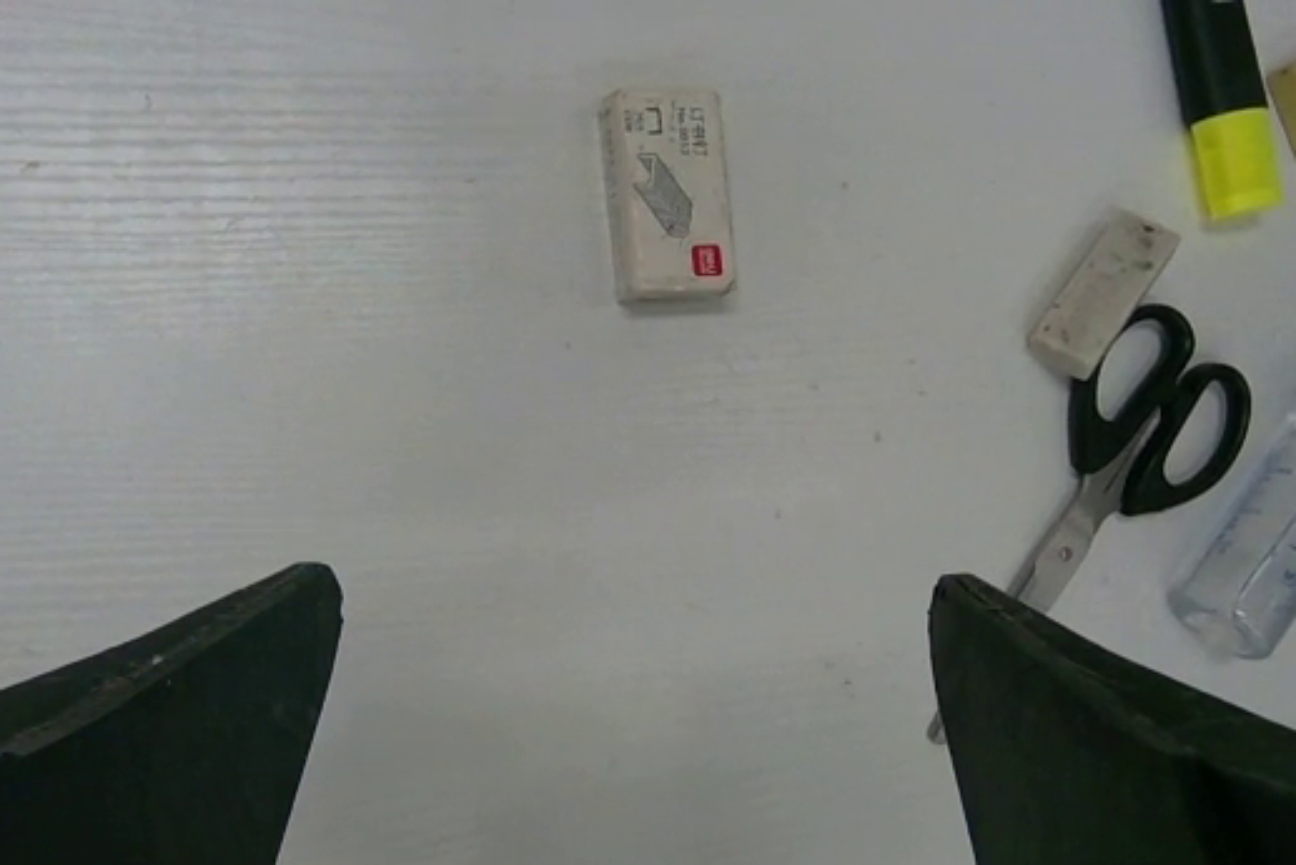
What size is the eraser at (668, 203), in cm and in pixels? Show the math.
Real size ≈ 5.5 cm
Edge pixels: (658, 90), (678, 297)
Size in pixels = √((678 − 658)² + (297 − 90)²) = 208 px
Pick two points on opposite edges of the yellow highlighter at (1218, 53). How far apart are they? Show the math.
Real size ≈ 2.6 cm
Edge pixels: (1174, 63), (1255, 46)
Size in pixels = √((1255 − 1174)² + (63 − 46)²) = 83 px
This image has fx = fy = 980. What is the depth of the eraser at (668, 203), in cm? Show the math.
Depth = focal length × real size ÷ size in pixels = 980 × 5.5 ÷ 208 = 25.9 cm
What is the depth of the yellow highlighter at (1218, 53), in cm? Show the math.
Depth = focal length × real size ÷ size in pixels = 980 × 2.6 ÷ 83 = 30.7 cm
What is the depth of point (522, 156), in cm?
26.2
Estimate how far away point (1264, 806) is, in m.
0.066
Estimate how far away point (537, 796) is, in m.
0.263
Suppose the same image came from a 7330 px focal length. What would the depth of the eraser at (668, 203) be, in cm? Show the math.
Depth = focal length × real size ÷ size in pixels = 7330 × 5.5 ÷ 208 = 193.8 cm
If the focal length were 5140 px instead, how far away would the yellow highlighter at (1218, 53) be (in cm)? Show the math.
Depth = focal length × real size ÷ size in pixels = 5140 × 2.6 ÷ 83 = 161.0 cm
